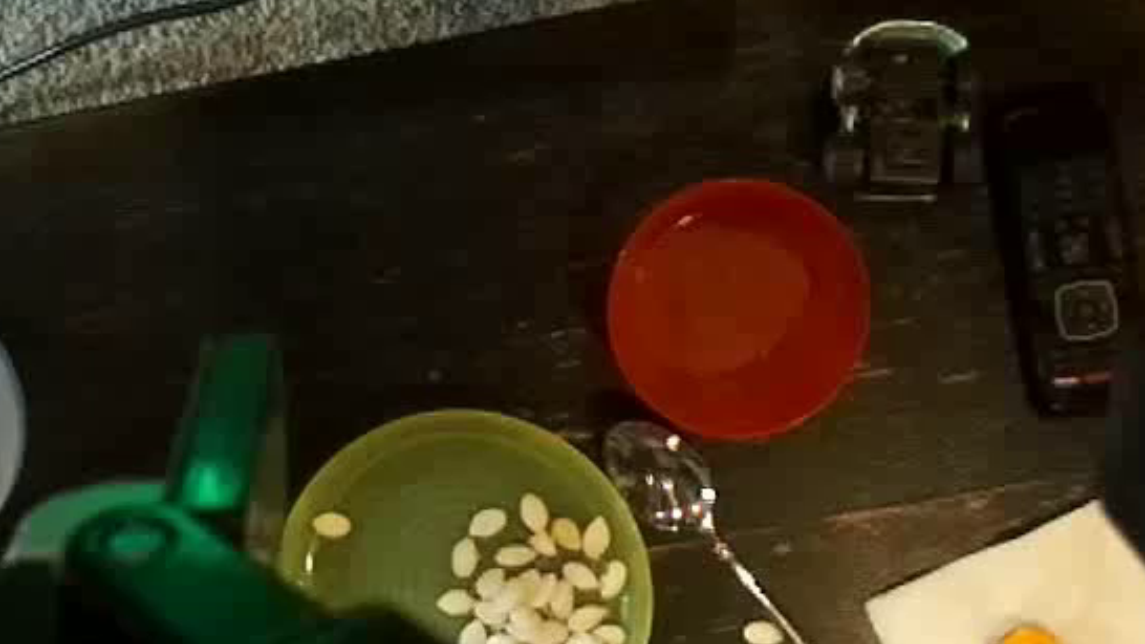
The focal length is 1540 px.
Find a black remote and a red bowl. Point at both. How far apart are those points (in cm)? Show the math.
Black remote: pixel (1057, 196), depth ≈ 72.0 cm
Red bowl: pixel (741, 269), depth ≈ 74.4 cm
Difference in the image plane ≈ 14.7 cm
Depth difference = 74.4 - 72.0 = 2.4 cm
Straight-line distance = √(difference in the image plane² + depth difference²) = √(14.7² + 2.4²) = 14.9 cm
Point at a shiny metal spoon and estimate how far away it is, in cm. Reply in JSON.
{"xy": [657, 468], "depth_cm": 75.4}
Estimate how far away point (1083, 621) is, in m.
0.741
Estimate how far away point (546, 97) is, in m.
0.752
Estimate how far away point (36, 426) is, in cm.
78.3
